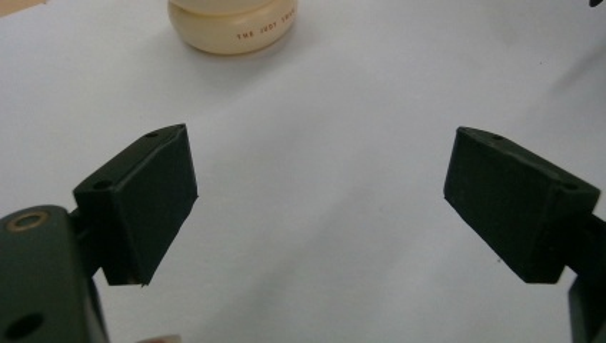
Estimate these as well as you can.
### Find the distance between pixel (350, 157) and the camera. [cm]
~18.9 centimetres

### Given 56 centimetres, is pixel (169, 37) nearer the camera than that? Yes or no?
yes

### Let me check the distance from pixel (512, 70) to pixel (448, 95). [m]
~0.057 metres

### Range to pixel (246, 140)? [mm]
~199 millimetres

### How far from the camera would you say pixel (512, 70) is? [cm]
~22.5 centimetres

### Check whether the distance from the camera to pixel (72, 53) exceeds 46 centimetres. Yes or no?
no

